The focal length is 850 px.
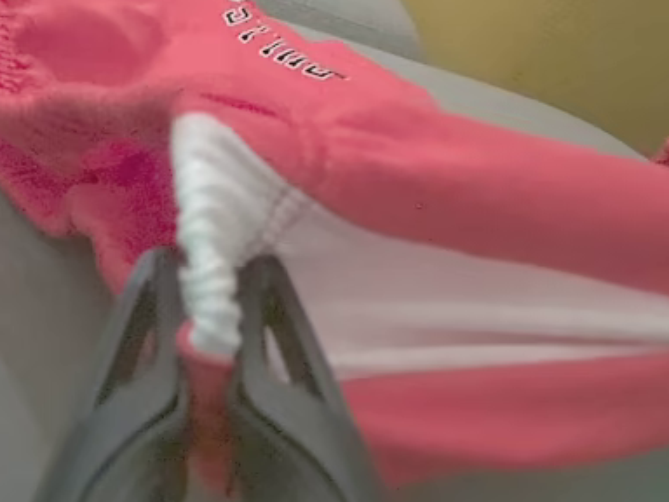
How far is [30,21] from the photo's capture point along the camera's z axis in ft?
0.59

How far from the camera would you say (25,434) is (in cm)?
16.5

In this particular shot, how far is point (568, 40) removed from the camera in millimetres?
797

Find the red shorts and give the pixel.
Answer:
[485,239]

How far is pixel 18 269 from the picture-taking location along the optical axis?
0.640 feet

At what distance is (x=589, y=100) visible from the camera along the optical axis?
838 mm

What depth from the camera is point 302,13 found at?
656 millimetres
